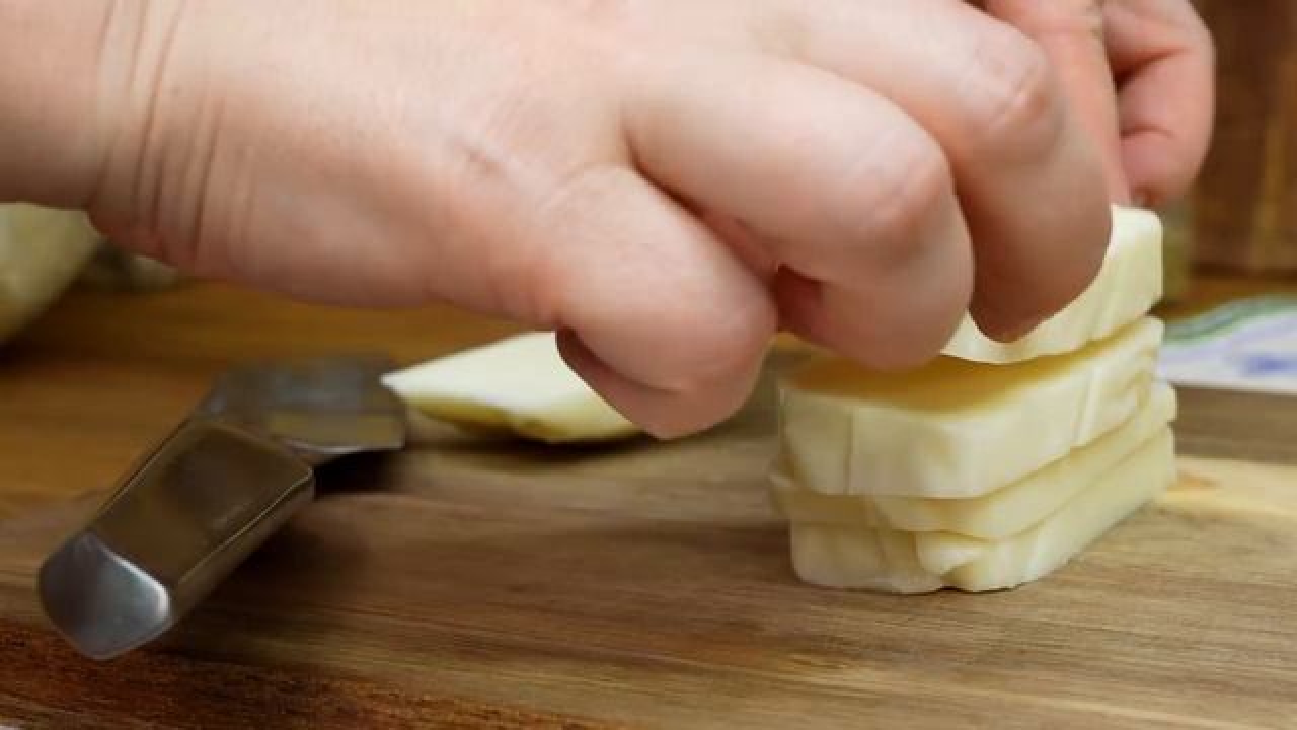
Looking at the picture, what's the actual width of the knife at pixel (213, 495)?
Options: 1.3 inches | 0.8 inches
0.8 inches
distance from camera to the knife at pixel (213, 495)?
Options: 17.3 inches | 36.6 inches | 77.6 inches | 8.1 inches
17.3 inches
